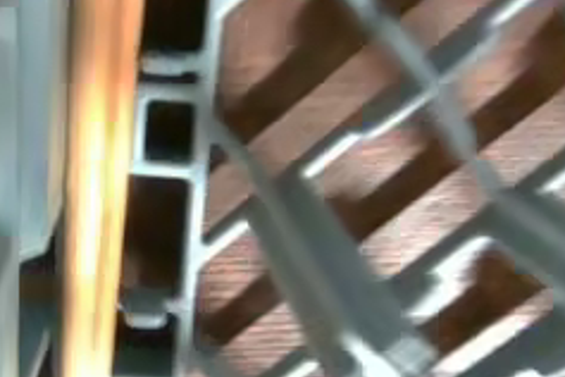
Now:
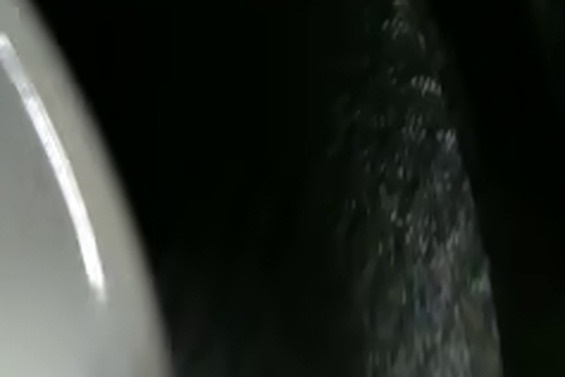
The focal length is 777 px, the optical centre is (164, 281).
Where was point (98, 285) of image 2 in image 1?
out of view
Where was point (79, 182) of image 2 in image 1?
out of view
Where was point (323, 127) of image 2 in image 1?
out of view
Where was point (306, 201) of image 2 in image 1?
out of view
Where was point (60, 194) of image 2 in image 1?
out of view
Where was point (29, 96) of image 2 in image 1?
out of view
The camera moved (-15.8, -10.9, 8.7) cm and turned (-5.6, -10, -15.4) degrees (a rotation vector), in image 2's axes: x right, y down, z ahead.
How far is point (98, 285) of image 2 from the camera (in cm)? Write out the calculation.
Match in image 1: out of view, so can't triangulate
Estimated depth ≈ 10.0 cm
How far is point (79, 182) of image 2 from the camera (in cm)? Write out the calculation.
Match in image 1: out of view, so can't triangulate
Estimated depth ≈ 9.5 cm
